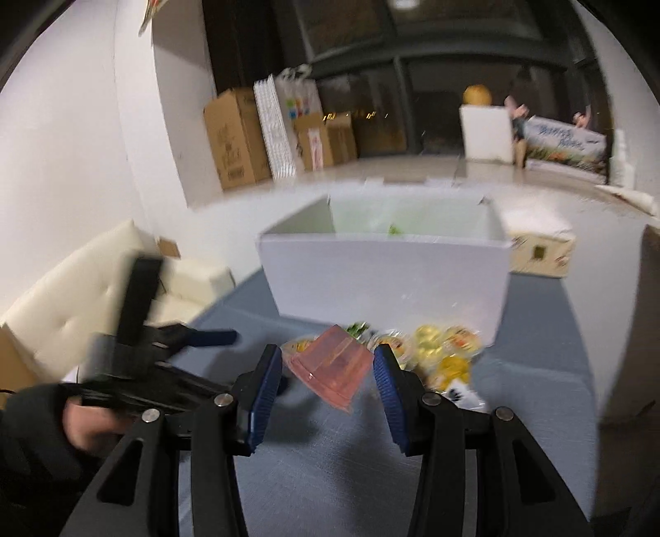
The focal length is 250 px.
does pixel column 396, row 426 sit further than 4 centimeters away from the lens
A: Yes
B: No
A
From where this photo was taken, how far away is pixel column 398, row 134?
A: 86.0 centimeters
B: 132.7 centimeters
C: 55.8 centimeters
A
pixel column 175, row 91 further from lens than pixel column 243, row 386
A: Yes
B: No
A
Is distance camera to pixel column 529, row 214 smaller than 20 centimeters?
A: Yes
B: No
B
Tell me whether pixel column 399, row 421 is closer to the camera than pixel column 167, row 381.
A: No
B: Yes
B
